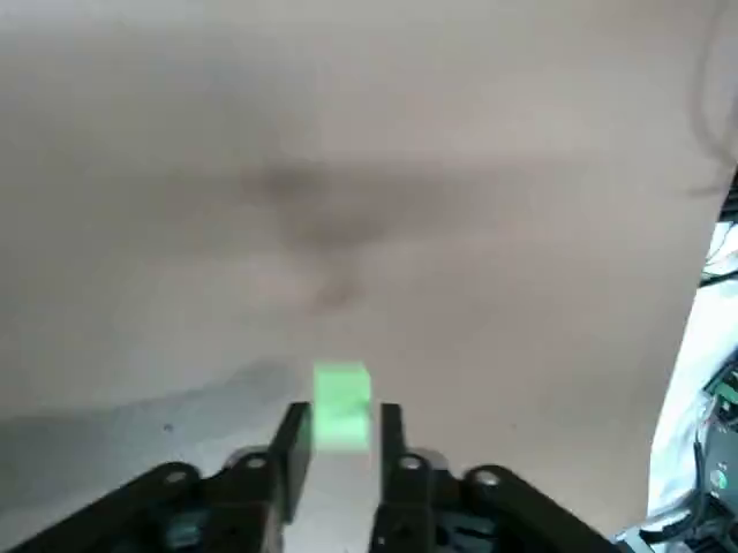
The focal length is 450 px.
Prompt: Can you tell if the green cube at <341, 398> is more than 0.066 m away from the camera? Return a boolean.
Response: True

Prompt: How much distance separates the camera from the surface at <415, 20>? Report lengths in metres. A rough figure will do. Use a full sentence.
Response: The distance from the camera to the surface at <415, 20> is 0.16 m.

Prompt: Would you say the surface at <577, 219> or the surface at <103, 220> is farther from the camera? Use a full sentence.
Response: Of the surface at <577, 219> and the surface at <103, 220>, the camera is farther from the surface at <577, 219>.

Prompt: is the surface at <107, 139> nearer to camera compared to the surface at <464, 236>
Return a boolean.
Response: True

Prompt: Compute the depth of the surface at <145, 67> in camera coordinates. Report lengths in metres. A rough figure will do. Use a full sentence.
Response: The camera depth at the surface at <145, 67> is 0.14 m.

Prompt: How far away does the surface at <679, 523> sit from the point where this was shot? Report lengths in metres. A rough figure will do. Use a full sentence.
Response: Judging by eye, the surface at <679, 523> is 0.38 m from the camera.

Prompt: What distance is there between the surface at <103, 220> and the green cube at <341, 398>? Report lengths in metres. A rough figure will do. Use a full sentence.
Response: The segment joining the surface at <103, 220> and the green cube at <341, 398> has a length of 0.10 m.

